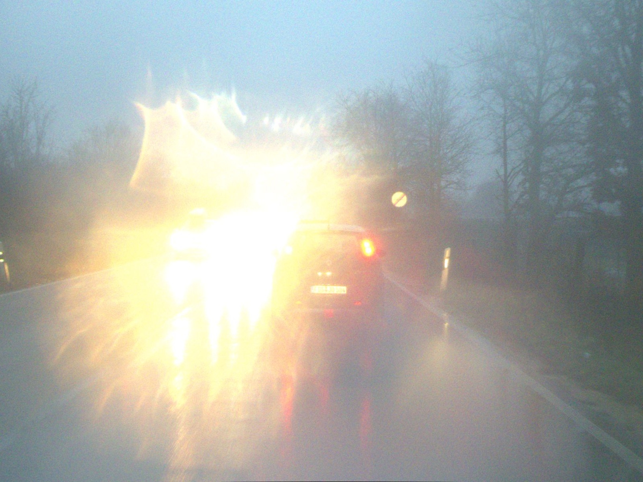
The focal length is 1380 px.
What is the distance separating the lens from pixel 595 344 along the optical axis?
17.1 m

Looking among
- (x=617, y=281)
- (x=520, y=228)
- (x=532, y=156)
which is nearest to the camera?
(x=617, y=281)

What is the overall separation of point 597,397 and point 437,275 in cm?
1687

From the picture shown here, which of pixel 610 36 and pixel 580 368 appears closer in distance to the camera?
pixel 580 368

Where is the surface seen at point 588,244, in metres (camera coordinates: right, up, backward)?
(6.85, -0.10, -35.35)

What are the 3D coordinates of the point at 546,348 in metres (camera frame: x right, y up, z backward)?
(2.64, -1.25, -16.15)

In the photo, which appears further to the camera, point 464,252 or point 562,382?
point 464,252

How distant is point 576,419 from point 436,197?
4170cm

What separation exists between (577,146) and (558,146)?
0.47m

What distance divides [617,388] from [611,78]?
16.4 metres

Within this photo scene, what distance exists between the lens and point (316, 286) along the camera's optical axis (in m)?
19.2

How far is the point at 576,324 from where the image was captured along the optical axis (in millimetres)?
19467

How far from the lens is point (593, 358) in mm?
14779

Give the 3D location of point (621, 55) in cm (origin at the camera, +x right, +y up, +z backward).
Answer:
(609, 374, -2789)

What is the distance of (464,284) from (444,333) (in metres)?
1.12

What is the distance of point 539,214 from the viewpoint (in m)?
39.8

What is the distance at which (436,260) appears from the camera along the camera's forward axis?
2909cm

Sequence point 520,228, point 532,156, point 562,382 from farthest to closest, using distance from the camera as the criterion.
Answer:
point 520,228 > point 532,156 > point 562,382

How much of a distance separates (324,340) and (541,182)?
2055 cm

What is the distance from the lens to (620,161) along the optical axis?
93.4 ft

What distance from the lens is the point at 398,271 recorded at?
19175 millimetres

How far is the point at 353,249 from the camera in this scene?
1931 centimetres

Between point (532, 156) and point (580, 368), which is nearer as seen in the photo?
point (580, 368)
